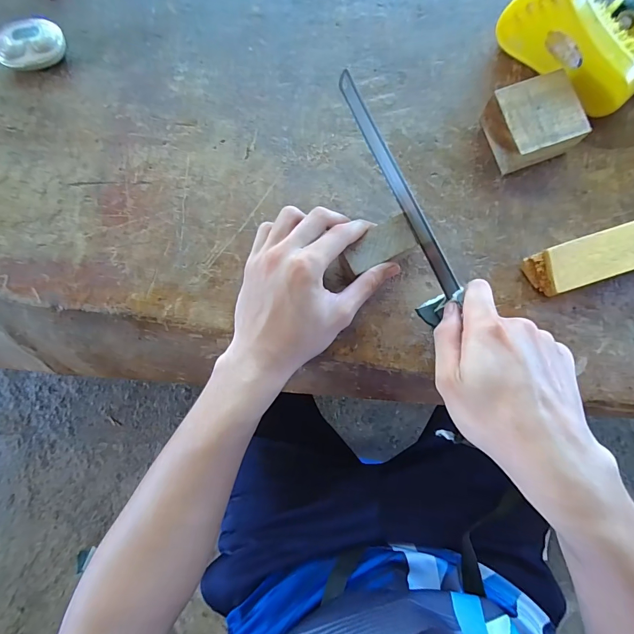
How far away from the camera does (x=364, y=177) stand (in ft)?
1.091

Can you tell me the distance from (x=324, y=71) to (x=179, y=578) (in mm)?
445

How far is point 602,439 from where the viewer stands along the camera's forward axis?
966mm

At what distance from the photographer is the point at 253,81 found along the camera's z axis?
34.7 cm

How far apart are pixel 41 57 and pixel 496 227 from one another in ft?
1.457

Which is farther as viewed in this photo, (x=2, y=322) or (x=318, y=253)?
(x=2, y=322)

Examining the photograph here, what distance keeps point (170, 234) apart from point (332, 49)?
0.229 m

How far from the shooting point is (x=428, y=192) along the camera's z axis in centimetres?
32.8

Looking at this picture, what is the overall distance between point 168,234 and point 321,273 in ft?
0.523

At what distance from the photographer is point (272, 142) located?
1.112 ft

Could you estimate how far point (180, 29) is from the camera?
351mm

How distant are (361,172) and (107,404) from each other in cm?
100.0

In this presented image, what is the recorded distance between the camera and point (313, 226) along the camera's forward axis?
27.7 centimetres

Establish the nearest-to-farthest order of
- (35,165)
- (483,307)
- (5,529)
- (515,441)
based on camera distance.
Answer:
(515,441) < (483,307) < (35,165) < (5,529)

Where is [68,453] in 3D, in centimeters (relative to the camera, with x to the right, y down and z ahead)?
(-69.4, 38.1, 100.4)

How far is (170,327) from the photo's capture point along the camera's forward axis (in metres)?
0.327

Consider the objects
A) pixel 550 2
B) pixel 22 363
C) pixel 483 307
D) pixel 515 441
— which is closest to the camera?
pixel 515 441

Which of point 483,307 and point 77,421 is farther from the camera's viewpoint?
point 77,421

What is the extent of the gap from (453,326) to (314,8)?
326mm

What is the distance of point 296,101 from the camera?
34.2cm

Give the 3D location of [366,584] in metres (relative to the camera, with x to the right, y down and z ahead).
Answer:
(0.052, 0.281, 0.378)

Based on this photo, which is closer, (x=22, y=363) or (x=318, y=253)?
(x=318, y=253)

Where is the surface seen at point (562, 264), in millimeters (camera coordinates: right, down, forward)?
(196, -42, 293)
